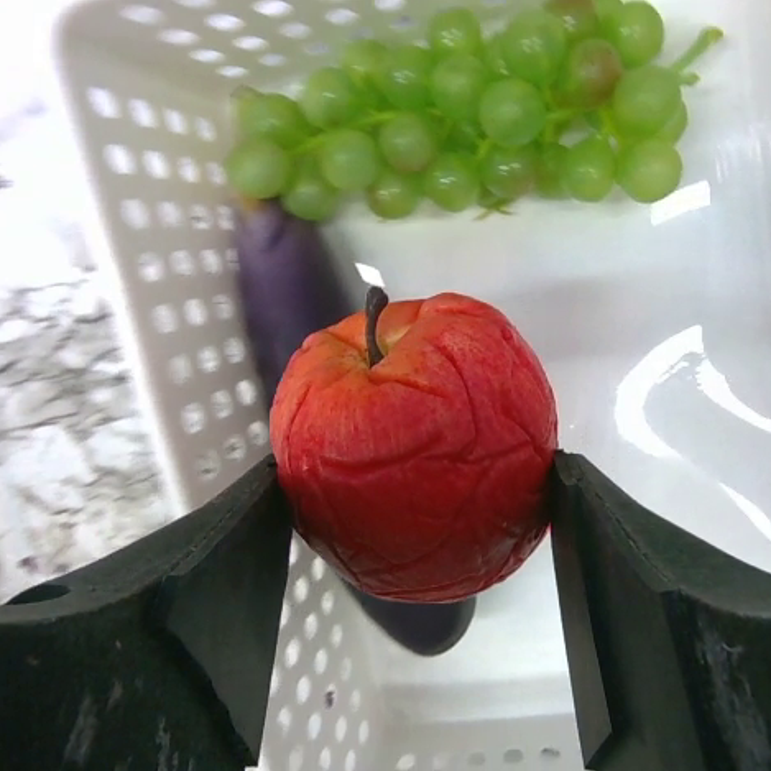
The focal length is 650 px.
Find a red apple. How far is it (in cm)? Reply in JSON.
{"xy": [415, 406], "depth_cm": 12.0}
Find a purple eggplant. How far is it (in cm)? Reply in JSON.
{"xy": [291, 290], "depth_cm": 20.9}
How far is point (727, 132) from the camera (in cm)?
21.2
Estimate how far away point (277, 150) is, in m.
0.195
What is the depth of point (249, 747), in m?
0.097
